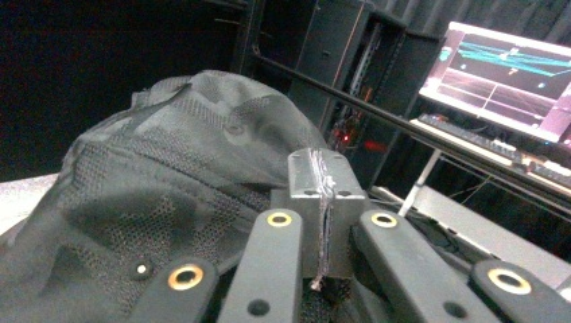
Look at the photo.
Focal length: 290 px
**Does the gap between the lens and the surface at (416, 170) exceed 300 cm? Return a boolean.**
False

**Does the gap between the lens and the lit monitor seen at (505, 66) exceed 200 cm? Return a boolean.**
False

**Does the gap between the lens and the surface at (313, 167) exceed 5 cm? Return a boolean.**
True

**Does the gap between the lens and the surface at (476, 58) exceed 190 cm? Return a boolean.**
False

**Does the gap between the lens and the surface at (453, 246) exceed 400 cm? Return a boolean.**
False

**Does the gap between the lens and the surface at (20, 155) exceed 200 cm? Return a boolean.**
False

